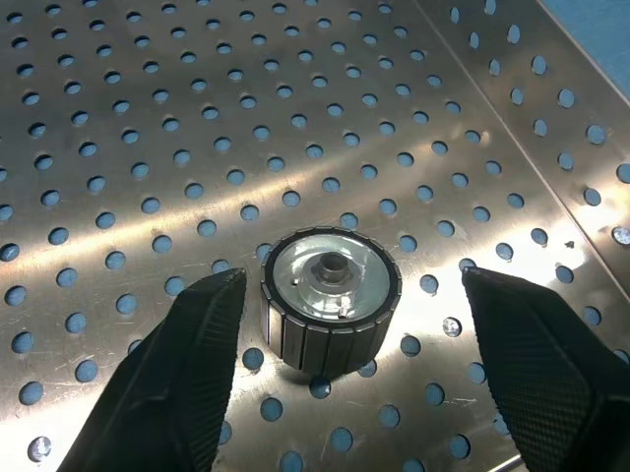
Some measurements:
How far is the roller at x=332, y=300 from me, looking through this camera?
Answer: 11.1 centimetres.
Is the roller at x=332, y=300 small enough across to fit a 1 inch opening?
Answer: No.
